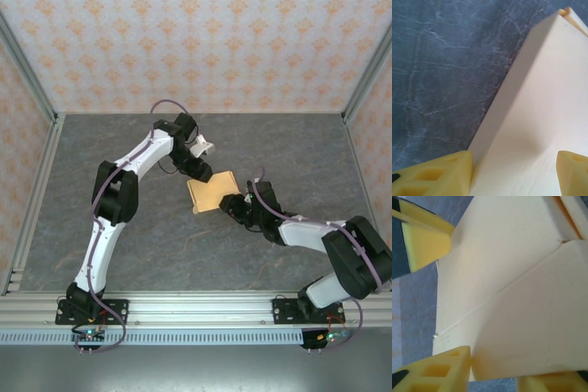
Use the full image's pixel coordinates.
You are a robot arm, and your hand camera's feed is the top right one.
How big is the gap between the gripper tips and the paper box at pixel column 567, row 102 in inches?
Answer: 2 inches
